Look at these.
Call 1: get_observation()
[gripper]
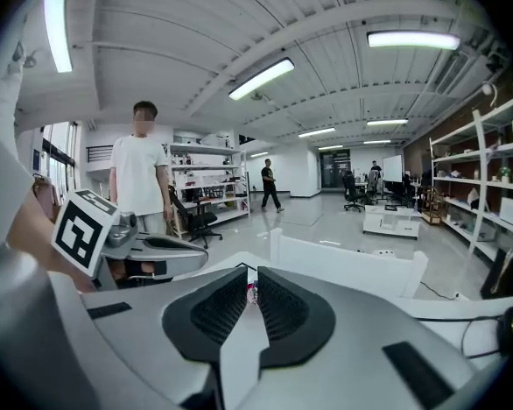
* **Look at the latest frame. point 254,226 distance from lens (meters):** 2.92
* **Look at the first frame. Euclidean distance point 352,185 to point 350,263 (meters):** 3.91
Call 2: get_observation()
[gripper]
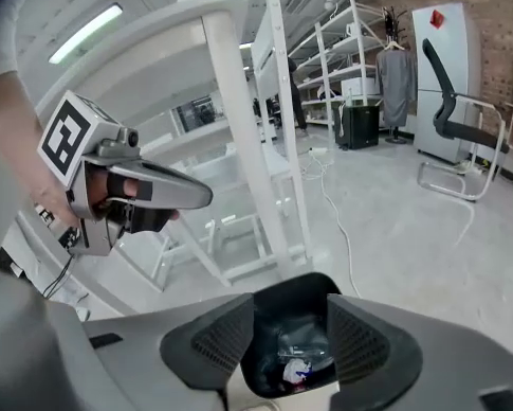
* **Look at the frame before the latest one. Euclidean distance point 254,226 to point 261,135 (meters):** 3.48
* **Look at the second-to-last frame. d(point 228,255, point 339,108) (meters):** 4.39
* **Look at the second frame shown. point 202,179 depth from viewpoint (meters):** 0.53
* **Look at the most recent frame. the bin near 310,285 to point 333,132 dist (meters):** 3.16
